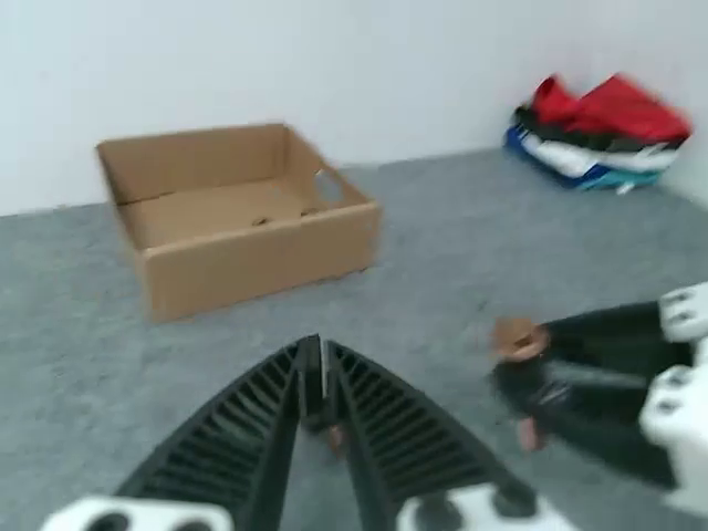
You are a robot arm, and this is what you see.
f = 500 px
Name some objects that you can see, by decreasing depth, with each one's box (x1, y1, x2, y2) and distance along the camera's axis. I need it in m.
1. red cloth: [532, 74, 691, 142], 0.683 m
2. folded clothing stack: [506, 74, 691, 189], 0.632 m
3. brown cardboard box: [97, 125, 381, 321], 0.490 m

